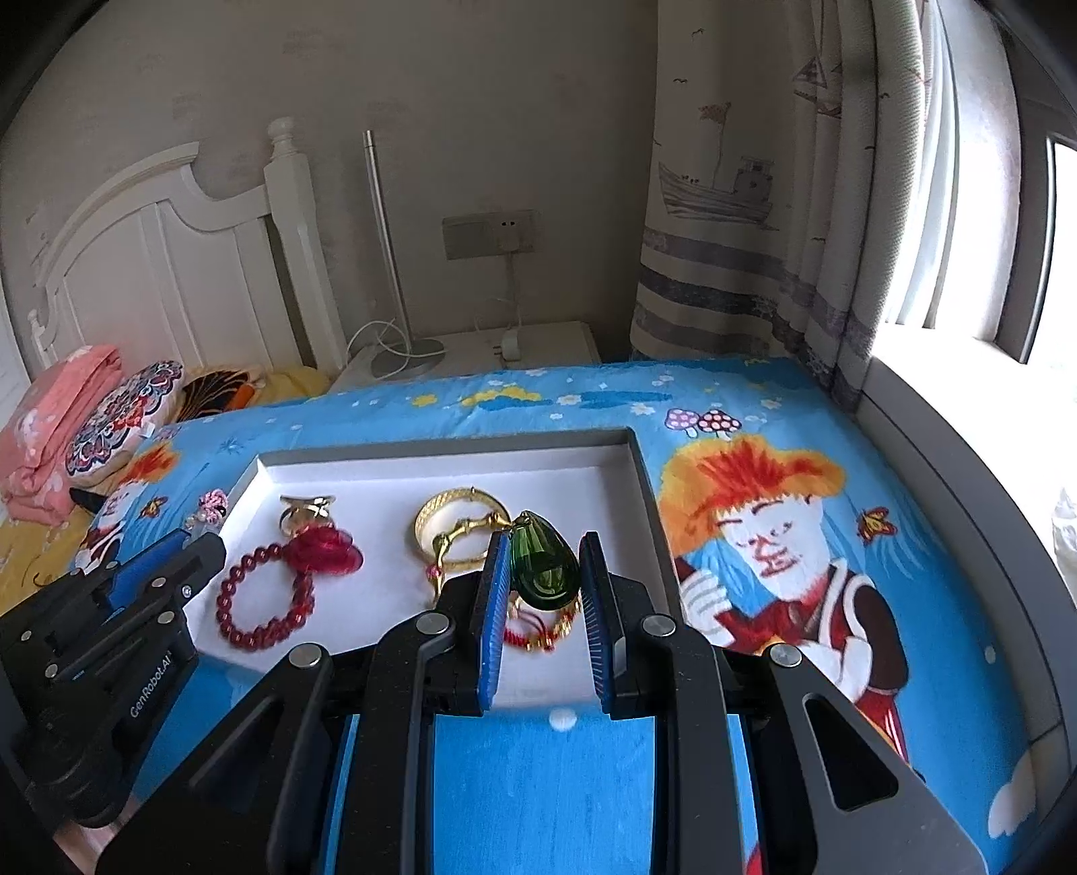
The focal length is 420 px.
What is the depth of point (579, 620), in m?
0.194
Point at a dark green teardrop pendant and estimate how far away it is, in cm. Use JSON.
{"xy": [544, 566], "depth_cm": 12.5}
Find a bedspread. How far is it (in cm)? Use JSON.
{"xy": [802, 539], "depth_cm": 21.9}
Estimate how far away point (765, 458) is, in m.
0.279
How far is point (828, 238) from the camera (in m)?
0.287
